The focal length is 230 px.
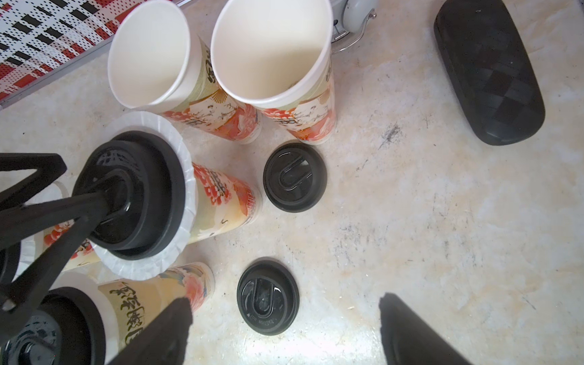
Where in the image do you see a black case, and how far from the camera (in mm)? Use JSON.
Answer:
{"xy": [489, 64], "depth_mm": 236}

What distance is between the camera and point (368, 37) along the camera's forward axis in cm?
30.8

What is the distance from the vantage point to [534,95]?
0.753ft

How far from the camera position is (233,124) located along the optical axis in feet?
0.89

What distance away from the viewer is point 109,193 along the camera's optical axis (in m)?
0.16

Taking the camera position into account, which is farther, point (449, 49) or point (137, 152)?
point (449, 49)

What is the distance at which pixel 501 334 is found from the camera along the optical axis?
0.24 meters

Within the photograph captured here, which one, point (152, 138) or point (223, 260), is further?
point (223, 260)

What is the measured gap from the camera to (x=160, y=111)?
19.4 cm

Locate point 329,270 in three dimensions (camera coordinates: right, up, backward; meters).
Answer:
(0.048, -0.106, -0.294)

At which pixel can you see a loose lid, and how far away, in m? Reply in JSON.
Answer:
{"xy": [267, 296], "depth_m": 0.295}

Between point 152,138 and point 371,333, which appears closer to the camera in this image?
point 152,138

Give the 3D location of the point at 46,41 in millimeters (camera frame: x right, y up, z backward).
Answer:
(-532, 283, -472)

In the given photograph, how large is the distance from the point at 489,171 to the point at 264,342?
33.9cm

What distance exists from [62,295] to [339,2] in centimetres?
38.9

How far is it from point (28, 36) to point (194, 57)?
1.888ft

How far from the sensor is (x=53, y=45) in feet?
1.59

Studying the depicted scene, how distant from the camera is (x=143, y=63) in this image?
22.1cm

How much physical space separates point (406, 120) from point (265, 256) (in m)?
0.25
